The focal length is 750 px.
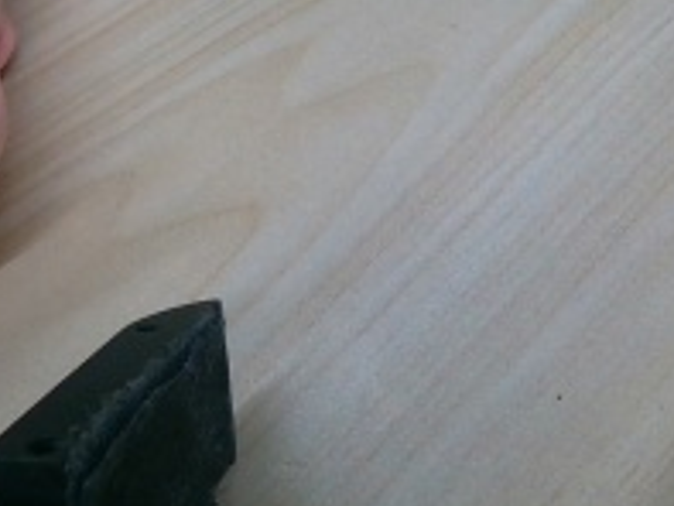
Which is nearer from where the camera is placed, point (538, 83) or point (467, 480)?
point (467, 480)

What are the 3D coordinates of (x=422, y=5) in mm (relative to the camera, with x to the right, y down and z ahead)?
(17, -48, 147)

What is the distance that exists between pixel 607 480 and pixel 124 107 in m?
0.104

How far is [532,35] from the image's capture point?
13.9 cm

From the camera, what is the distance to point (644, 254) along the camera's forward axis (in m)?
0.111

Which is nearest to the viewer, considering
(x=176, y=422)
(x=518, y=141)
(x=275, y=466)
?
(x=176, y=422)

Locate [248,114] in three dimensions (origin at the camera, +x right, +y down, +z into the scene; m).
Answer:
(-0.015, -0.024, 0.137)

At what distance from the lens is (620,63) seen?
5.22 inches

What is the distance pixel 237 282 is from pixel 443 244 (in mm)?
33

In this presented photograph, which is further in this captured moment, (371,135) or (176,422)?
(371,135)

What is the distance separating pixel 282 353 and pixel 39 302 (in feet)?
0.129

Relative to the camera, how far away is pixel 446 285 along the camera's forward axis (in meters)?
0.114

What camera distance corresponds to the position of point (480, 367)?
0.106 metres

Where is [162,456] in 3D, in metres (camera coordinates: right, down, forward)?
(-0.017, 0.020, 0.075)

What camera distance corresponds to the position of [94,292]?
0.122 meters

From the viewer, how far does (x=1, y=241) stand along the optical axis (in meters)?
0.130

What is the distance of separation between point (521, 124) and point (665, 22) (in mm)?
38

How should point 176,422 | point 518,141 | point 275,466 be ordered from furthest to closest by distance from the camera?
point 518,141, point 275,466, point 176,422

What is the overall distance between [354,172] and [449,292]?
0.092 feet

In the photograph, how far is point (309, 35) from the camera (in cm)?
14.6

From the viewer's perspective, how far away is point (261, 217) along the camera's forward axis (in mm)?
125
